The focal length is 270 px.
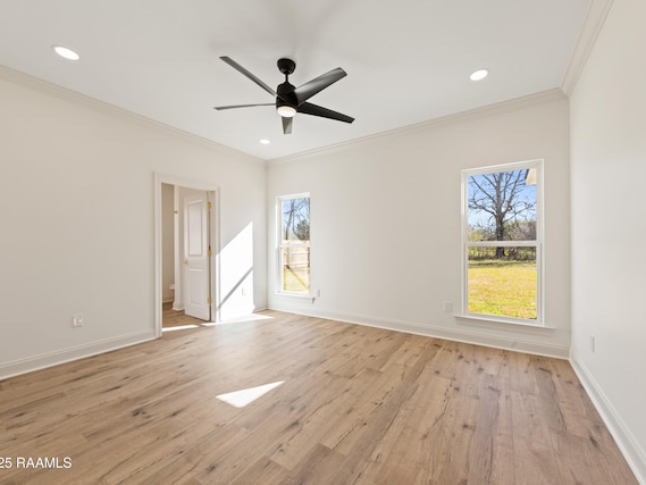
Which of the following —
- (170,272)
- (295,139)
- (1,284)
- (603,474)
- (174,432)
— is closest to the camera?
(603,474)

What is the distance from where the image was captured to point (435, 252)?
3453 millimetres

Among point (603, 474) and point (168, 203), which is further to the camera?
point (168, 203)

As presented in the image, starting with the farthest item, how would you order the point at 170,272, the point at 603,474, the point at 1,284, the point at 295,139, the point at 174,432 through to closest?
the point at 170,272, the point at 295,139, the point at 1,284, the point at 174,432, the point at 603,474

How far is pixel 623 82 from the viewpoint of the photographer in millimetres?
1513

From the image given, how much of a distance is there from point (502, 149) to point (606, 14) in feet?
4.66

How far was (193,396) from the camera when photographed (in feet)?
7.17

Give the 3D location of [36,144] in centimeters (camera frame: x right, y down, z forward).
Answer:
(-278, -95, 274)

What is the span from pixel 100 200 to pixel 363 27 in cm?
325

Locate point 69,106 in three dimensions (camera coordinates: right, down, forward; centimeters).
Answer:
(-266, -144, 294)

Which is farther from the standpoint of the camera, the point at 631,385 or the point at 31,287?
the point at 31,287

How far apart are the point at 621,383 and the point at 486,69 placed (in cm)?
262

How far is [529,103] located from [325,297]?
3.71 m

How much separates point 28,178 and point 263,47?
2.58 meters

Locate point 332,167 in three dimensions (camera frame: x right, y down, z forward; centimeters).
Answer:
(17, -124, 441)

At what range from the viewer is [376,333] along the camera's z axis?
3672 millimetres

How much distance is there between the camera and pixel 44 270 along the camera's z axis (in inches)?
109

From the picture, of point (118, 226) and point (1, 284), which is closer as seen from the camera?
point (1, 284)

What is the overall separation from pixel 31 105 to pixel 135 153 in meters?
0.90

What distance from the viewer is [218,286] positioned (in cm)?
437

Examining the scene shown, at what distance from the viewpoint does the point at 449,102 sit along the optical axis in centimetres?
300

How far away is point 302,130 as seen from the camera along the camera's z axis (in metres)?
3.74

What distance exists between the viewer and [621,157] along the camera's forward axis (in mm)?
1545
